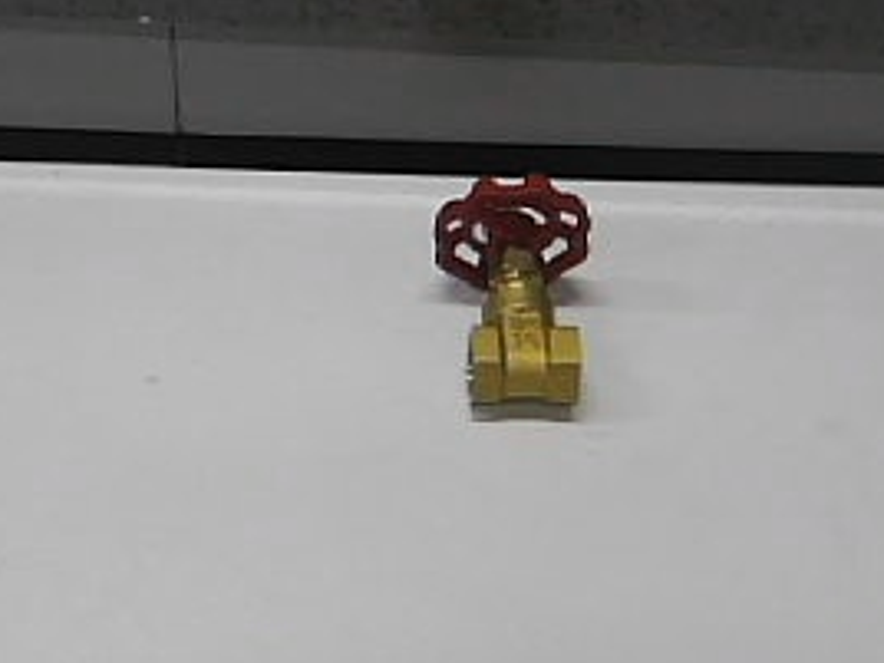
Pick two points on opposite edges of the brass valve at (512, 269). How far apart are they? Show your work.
True size ≈ 7.5 cm
Opposite edges: (512, 183), (512, 410)
Apparent size = 410 - 183 = 227 px
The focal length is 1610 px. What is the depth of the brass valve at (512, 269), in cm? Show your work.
Distance = focal length × true size / apparent size = 1610 × 7.5 / 227 = 53.2 cm
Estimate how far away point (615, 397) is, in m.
0.515
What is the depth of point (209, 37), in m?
0.555
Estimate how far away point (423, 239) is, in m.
0.569
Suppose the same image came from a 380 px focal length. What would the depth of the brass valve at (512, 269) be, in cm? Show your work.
Distance = focal length × true size / apparent size = 380 × 7.5 / 227 = 12.6 cm
